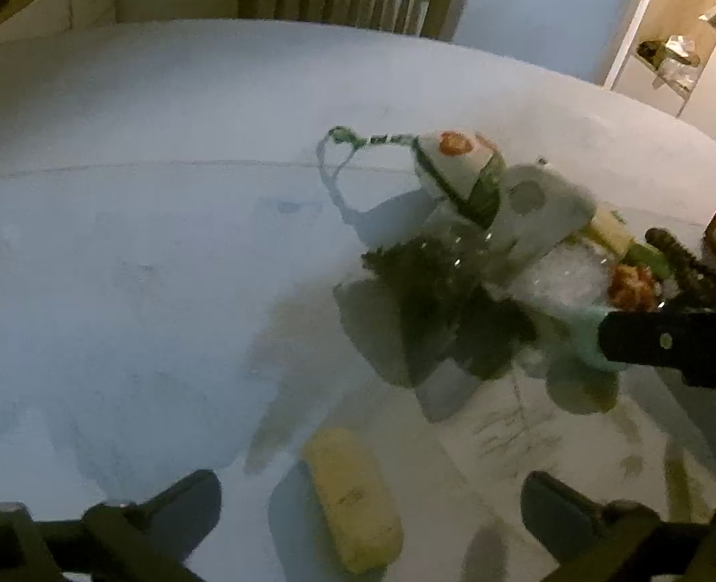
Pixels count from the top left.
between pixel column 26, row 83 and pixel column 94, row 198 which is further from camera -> Pixel column 26, row 83
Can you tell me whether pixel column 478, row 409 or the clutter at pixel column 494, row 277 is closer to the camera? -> Pixel column 478, row 409
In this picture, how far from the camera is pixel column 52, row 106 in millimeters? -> About 327 millimetres
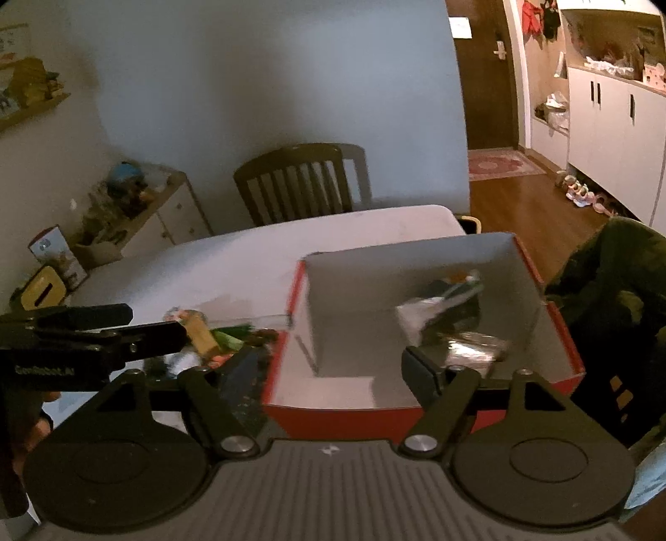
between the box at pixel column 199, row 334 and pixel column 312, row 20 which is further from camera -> Pixel column 312, row 20
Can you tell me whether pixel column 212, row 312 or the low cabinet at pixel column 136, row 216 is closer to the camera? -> Pixel column 212, row 312
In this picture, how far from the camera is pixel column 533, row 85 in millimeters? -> About 1971 millimetres
